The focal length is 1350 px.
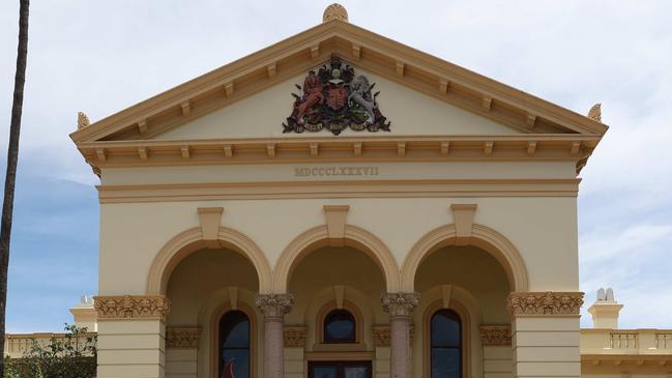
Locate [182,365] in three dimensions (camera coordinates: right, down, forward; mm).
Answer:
(-4097, 4706, 35965)

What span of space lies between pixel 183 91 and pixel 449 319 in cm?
975

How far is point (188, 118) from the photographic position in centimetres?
3400

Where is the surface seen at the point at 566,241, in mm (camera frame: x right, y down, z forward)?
(5690, 1301, 33158)

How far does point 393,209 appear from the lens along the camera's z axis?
33469 mm

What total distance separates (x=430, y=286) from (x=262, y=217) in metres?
5.64

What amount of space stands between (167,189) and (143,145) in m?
1.27

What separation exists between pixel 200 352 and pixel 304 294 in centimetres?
323

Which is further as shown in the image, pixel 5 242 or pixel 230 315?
pixel 230 315

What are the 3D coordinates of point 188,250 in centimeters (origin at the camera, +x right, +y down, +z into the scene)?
(-371, 154, 3397)

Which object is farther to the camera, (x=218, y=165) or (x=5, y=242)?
(x=218, y=165)

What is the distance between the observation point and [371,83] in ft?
112

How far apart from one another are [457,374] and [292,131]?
8.32m

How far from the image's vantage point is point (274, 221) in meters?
33.5

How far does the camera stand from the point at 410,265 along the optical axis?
3312 centimetres

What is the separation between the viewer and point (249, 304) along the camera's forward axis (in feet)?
121

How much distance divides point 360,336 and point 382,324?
77 centimetres

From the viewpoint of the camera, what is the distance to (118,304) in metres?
32.9

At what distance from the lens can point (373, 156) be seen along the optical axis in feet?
110

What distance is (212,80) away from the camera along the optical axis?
33.5 metres
